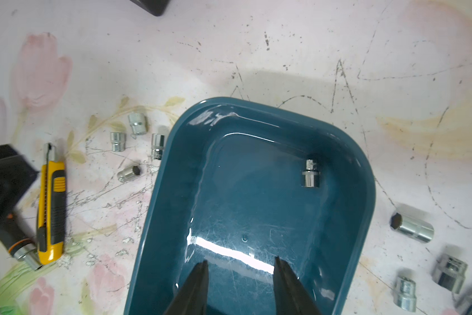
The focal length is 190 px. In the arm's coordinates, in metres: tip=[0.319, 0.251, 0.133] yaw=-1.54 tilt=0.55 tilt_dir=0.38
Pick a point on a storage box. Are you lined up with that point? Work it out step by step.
Storage box: pixel (248, 204)
Where the gripper would land: (261, 220)
Error right in the picture ≈ -0.014 m
Error up in the picture ≈ 0.016 m
Picture right, in the arm's axes = (cos(yaw), sin(yaw)) = (cos(-1.54), sin(-1.54)) = (0.031, -1.000)
Picture up, in the arm's axes = (-sin(yaw), cos(yaw)) = (1.000, 0.031)
Move = error right * picture right + error up * picture up = -0.014 * (0.031, -1.000) + 0.016 * (1.000, 0.031) = (0.016, 0.014) m
New position = tip + move = (0.319, 0.251) + (0.016, 0.014) = (0.335, 0.265) m
Distance to move = sqrt(0.016^2 + 0.014^2) = 0.021 m
Lined up (within 0.02 m)? 0.021 >= 0.02, so no
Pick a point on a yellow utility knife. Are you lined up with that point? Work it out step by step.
Yellow utility knife: pixel (51, 204)
Where the gripper would land: (261, 220)
Error right in the picture ≈ -0.287 m
Error up in the picture ≈ 0.008 m
Picture right, in the arm's axes = (cos(yaw), sin(yaw)) = (cos(-1.54), sin(-1.54)) = (0.031, -1.000)
Picture up, in the arm's axes = (-sin(yaw), cos(yaw)) = (1.000, 0.031)
Move = error right * picture right + error up * picture up = -0.287 * (0.031, -1.000) + 0.008 * (1.000, 0.031) = (-0.001, 0.287) m
New position = tip + move = (0.319, 0.251) + (-0.001, 0.287) = (0.318, 0.538) m
Distance to move = sqrt((-0.001)^2 + 0.287^2) = 0.287 m
Lined up (within 0.02 m)? 0.287 >= 0.02, so no
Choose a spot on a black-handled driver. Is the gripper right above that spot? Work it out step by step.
Black-handled driver: pixel (21, 248)
Where the gripper would land: (261, 220)
Error right in the picture ≈ -0.345 m
Error up in the picture ≈ -0.053 m
Picture right, in the arm's axes = (cos(yaw), sin(yaw)) = (cos(-1.54), sin(-1.54)) = (0.031, -1.000)
Picture up, in the arm's axes = (-sin(yaw), cos(yaw)) = (1.000, 0.031)
Move = error right * picture right + error up * picture up = -0.345 * (0.031, -1.000) + (-0.053) * (1.000, 0.031) = (-0.064, 0.343) m
New position = tip + move = (0.319, 0.251) + (-0.064, 0.343) = (0.255, 0.594) m
Distance to move = sqrt((-0.064)^2 + 0.343^2) = 0.349 m
Lined up (within 0.02 m)? 0.349 >= 0.02, so no
